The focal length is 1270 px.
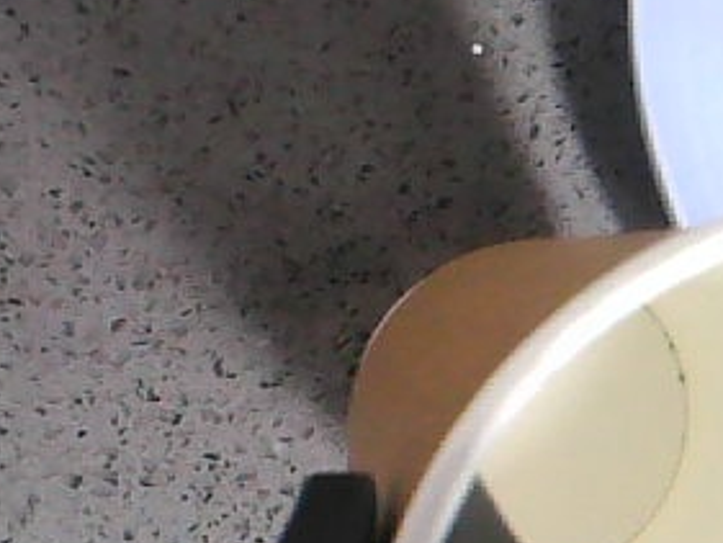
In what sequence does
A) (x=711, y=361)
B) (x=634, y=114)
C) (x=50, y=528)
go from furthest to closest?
(x=634, y=114)
(x=50, y=528)
(x=711, y=361)

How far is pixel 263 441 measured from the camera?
0.24 metres

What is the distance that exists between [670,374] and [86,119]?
4.60 inches

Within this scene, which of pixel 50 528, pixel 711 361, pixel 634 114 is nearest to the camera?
pixel 711 361

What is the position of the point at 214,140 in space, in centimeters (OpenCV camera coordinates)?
(-2.8, -2.5, 24.4)

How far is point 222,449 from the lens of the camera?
24.0 centimetres

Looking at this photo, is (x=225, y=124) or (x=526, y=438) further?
(x=225, y=124)

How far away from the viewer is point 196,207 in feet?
0.80

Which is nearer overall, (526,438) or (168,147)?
(526,438)

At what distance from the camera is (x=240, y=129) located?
0.24 metres

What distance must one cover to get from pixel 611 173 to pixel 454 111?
0.03 m

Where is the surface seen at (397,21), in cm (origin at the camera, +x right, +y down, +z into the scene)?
(0.7, -5.0, 25.1)

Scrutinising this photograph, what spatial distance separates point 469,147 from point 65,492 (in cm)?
10.1

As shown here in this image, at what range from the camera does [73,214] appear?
0.24 m

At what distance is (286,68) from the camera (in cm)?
24.7

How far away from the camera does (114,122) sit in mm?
241

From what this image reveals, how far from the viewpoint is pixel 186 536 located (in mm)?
237

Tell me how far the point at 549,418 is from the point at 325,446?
0.05 metres

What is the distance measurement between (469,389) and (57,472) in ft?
0.50

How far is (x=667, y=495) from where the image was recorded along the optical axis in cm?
20.2

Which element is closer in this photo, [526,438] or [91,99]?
[526,438]

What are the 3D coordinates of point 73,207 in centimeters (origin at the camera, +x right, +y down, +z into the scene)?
(-5.4, -1.2, 23.9)

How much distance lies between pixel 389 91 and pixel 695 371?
0.09m
